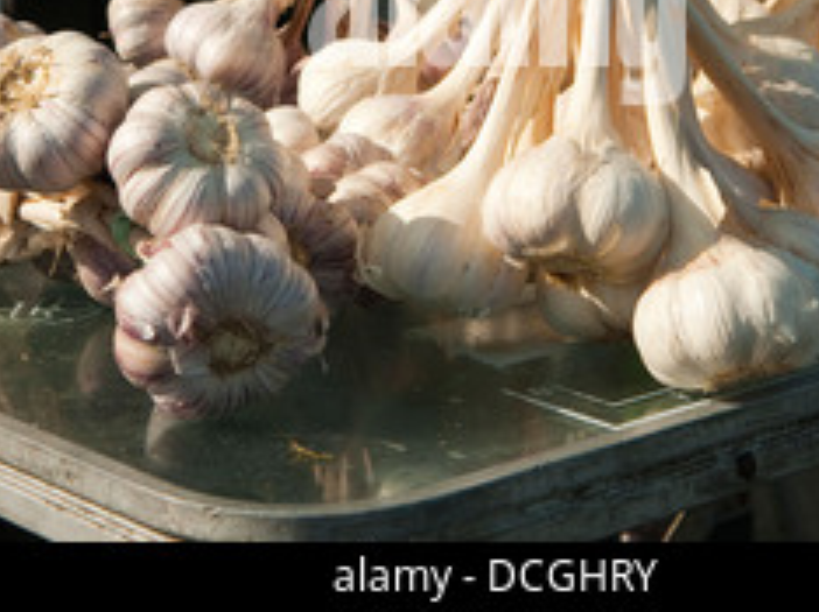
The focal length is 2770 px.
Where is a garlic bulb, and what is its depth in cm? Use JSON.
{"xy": [215, 323], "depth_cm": 80.8}
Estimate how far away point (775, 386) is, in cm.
84.2
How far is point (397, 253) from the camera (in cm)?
86.5
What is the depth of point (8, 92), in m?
0.88
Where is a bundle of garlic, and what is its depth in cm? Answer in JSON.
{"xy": [603, 64], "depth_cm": 87.9}
